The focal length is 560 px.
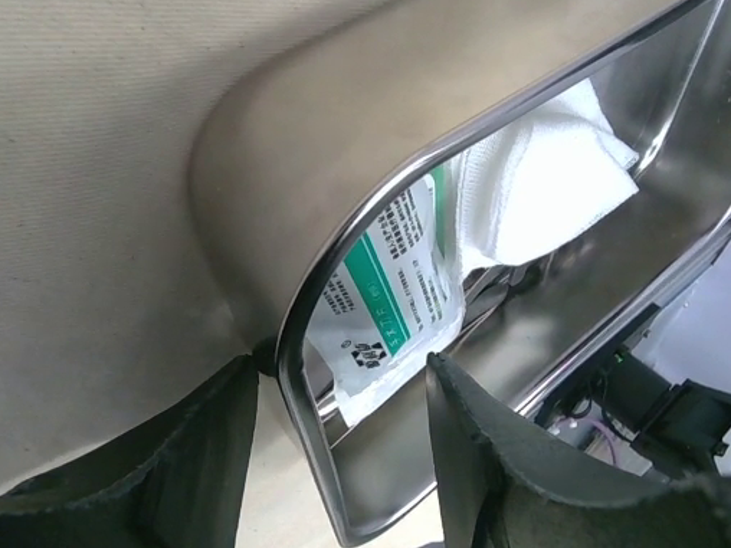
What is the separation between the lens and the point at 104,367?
121 mm

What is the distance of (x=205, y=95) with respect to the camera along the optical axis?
0.311 feet

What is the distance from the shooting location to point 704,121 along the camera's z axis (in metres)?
0.243

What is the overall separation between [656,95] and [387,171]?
21.1 centimetres

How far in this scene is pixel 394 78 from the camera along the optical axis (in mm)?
87

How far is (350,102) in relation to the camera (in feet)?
0.277

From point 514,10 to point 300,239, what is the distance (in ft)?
0.192

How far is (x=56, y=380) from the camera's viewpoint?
0.116 meters

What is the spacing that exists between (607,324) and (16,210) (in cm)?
21.0

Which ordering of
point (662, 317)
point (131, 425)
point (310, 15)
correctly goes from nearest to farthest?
point (310, 15) → point (131, 425) → point (662, 317)

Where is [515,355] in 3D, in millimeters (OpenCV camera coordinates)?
(60, 33, 222)

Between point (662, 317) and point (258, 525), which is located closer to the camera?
point (258, 525)

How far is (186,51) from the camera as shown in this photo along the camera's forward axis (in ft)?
0.290

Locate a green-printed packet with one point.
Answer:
(394, 304)

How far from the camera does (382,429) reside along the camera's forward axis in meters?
0.203

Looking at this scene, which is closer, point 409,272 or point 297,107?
point 297,107

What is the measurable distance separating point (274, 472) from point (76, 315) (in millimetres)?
120

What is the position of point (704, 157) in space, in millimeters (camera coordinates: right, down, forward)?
(155, -53, 251)
